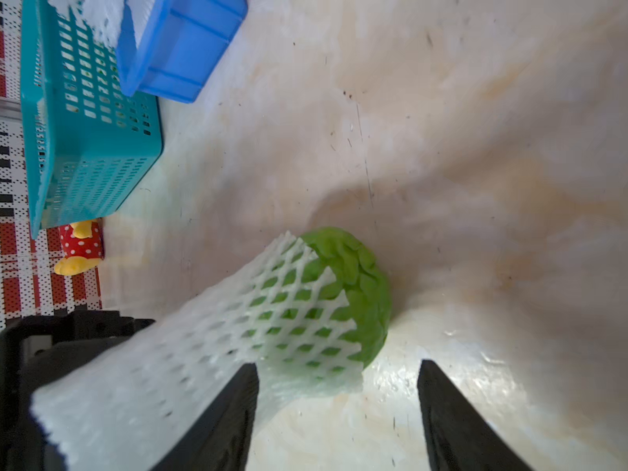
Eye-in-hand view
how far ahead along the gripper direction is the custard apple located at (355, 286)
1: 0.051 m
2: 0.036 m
2: 0.036 m
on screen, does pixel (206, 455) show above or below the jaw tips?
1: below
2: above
1: below
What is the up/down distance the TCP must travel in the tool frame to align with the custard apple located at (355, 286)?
Up by 0.012 m.
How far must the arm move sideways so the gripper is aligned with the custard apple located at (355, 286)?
Right by 0.010 m.
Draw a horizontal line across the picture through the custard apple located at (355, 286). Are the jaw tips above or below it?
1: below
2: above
1: below
